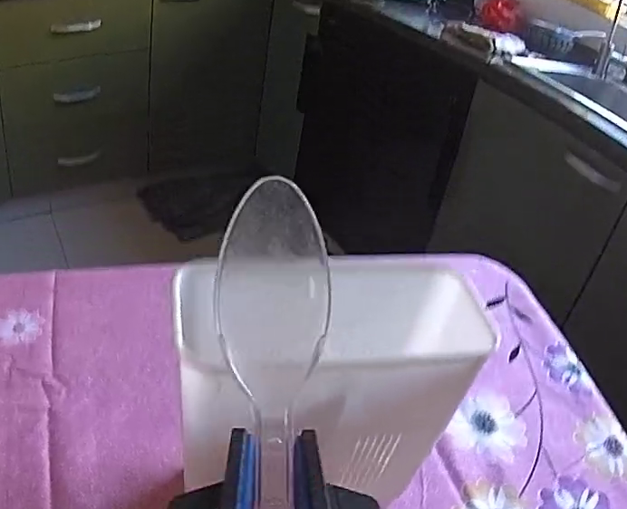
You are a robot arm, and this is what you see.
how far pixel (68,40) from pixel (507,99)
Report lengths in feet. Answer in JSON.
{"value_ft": 3.9}
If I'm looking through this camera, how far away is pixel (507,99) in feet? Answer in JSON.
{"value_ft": 3.3}
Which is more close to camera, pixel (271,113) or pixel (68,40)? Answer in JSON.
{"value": "pixel (68,40)"}
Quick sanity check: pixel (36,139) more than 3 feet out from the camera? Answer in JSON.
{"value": true}
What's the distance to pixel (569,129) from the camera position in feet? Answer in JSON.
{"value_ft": 3.0}
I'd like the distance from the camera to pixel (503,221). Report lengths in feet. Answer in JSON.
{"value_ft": 3.6}
